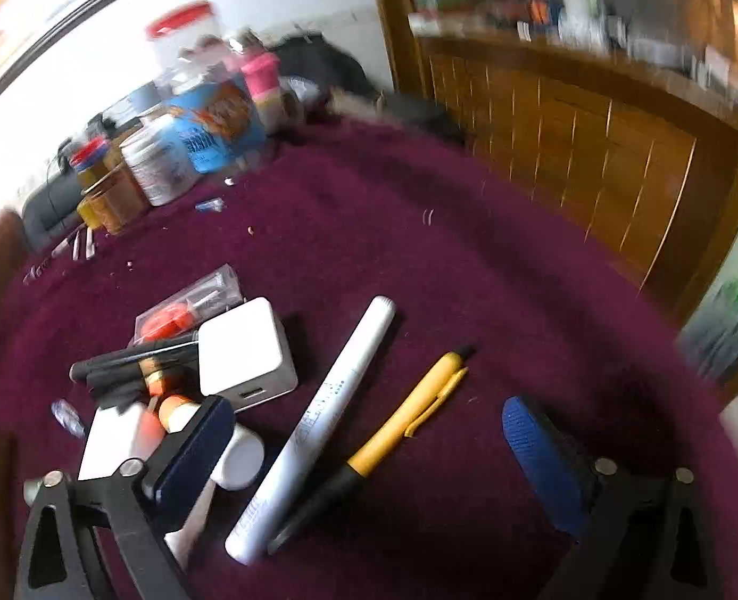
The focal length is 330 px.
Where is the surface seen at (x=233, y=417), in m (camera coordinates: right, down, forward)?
(-0.047, 0.041, 0.102)

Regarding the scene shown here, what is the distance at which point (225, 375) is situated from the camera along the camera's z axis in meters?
0.144

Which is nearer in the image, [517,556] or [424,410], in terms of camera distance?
[517,556]

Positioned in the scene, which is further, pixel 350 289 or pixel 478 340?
pixel 350 289

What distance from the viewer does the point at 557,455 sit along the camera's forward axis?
0.068 metres

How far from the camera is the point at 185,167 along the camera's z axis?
352mm

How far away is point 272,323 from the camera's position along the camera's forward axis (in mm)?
159

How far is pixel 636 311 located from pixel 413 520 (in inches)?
6.02

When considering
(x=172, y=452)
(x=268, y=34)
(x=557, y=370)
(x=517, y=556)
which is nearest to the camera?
(x=172, y=452)

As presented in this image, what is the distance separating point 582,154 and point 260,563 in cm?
86.0

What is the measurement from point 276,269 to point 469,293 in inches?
5.09

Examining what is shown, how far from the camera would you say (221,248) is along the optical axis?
0.257 metres

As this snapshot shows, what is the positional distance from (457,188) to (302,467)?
19.2 cm

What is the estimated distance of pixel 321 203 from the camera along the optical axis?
265 millimetres

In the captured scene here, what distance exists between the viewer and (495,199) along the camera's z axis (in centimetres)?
19.4

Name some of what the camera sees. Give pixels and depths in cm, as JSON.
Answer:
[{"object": "maroon desk", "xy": [490, 284], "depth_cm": 17.7}, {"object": "yellow pen", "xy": [405, 422], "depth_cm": 13.1}, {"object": "white marker", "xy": [320, 422], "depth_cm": 13.2}, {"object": "white charger cube", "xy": [243, 353], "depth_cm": 15.0}]

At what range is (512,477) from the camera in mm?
111

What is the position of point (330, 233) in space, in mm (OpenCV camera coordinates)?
(-28, -49, 236)
